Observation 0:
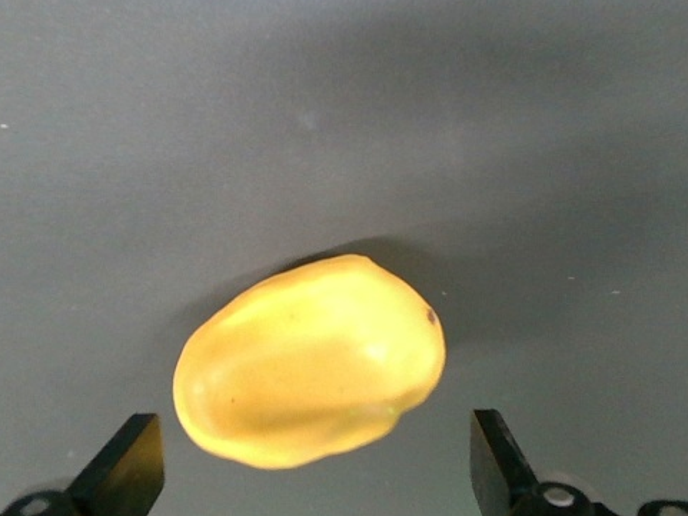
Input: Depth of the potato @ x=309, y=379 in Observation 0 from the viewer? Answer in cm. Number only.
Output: 15.8
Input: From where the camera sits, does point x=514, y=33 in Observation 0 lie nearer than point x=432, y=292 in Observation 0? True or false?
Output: true
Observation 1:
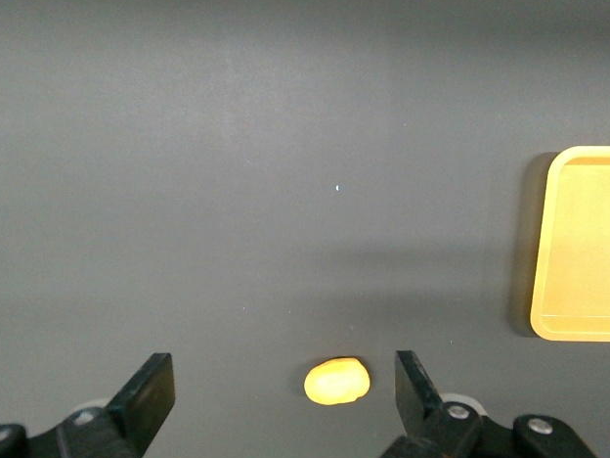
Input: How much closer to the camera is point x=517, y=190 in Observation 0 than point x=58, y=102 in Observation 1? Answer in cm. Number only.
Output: 33.3
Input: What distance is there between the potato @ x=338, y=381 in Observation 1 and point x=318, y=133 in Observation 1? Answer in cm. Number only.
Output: 33.5
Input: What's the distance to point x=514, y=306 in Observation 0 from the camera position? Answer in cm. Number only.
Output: 19.6
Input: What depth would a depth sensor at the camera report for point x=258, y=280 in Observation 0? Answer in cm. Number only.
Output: 18.8
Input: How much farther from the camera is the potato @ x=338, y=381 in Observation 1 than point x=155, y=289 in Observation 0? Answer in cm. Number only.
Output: 32.5
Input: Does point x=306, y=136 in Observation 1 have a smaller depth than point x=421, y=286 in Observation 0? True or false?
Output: false
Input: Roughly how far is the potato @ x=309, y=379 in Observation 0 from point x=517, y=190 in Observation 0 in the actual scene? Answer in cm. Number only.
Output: 8.7
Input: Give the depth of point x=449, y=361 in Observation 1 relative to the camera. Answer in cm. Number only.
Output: 54.5
